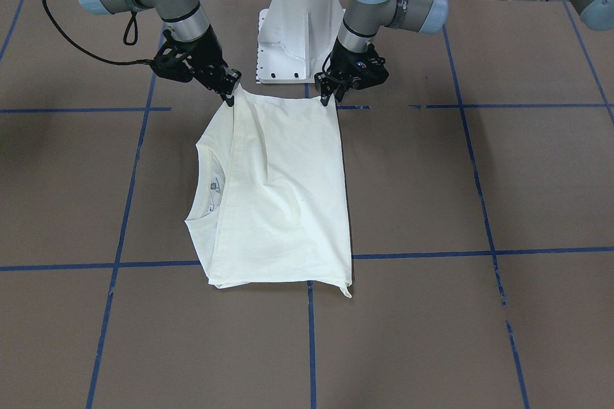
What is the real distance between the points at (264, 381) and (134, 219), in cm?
44.2
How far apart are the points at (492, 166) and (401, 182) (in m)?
0.236
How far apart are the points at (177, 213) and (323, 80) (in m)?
0.435
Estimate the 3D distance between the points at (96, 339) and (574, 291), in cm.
96.7
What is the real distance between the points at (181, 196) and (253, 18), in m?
0.579
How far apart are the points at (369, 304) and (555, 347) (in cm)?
37.7
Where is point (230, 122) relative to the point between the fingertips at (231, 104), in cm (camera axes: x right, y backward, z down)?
0.0, 0.5, 4.2
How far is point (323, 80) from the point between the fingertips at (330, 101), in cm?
11.5
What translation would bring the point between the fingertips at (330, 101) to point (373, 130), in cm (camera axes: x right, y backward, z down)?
10.9, 1.3, 7.7
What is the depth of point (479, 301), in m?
0.812
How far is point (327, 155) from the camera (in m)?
0.918
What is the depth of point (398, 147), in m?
0.963
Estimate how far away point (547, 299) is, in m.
0.817
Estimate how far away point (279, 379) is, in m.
0.730
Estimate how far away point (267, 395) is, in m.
0.724
